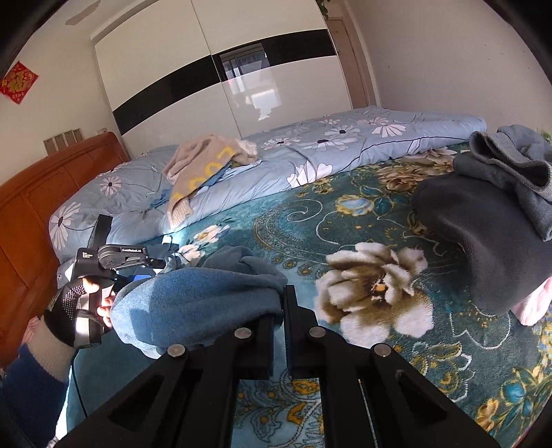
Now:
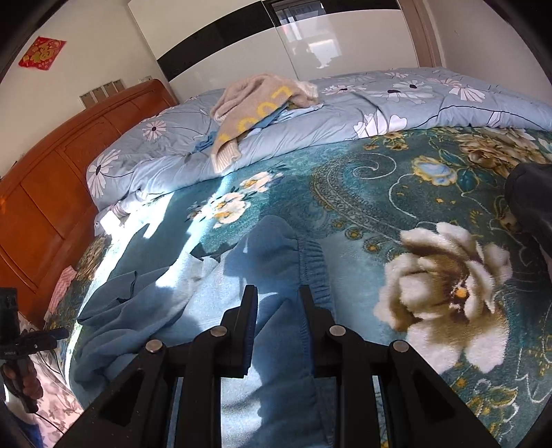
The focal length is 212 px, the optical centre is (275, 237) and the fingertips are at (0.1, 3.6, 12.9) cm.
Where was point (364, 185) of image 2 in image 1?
[296, 226]
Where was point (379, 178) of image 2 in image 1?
[308, 219]
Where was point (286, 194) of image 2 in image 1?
[234, 242]
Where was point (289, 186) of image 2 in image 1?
[235, 235]
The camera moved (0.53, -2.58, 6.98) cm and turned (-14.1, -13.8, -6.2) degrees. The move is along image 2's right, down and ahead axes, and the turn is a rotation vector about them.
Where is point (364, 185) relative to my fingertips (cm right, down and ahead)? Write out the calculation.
Match in image 1: (296, 226)
Lens distortion: too large to triangulate
Estimated depth: about 28.6 cm
Right of the camera: about 13.2 cm
Down from the camera: about -7.6 cm
Offset = (right, down, depth) - fingertips = (13.2, -7.6, 28.6) - (0.1, 3.6, 12.9) = (13.1, -11.2, 15.7) cm
Between the fingers? no
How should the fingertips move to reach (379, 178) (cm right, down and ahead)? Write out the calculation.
Match in image 1: (308, 219)
Lens distortion: too large to triangulate
Estimated depth: about 28.2 cm
Right of the camera: about 15.6 cm
Down from the camera: about -8.8 cm
Offset = (right, down, depth) - fingertips = (15.6, -8.8, 28.2) - (0.1, 3.6, 12.9) = (15.5, -12.4, 15.3) cm
Between the fingers? no
